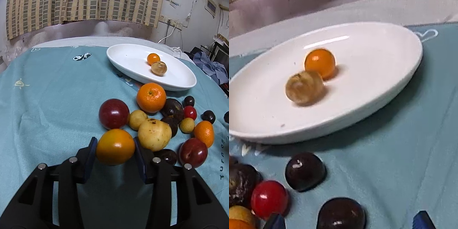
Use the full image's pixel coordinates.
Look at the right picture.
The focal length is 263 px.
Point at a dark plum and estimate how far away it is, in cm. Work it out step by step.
Pixel: (340, 222)
Edge pixels: (317, 218), (365, 227)
Size in pixels = sqrt((365 - 317)^2 + (227 - 218)^2) = 49 px
Real size: about 3.0 cm
Depth = focal length * real size / size in pixels = 263 * 3.0 / 49 = 16.1 cm
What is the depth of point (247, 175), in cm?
20.5
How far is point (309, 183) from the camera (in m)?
0.199
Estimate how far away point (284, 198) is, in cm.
18.8
